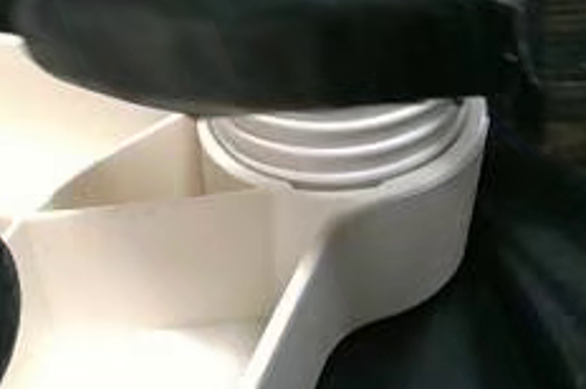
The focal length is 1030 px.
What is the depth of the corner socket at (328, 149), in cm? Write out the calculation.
Actual size ≈ 4.5 cm
Opposite edges: (209, 159), (456, 140)
Apparent size = √((456 − 209)² + (159 − 140)²) = 248 px
Distance = focal length × actual size / apparent size = 1030 × 4.5 / 248 = 18.7 cm
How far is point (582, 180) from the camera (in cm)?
22.1
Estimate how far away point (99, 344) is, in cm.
19.6
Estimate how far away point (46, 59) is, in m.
0.153
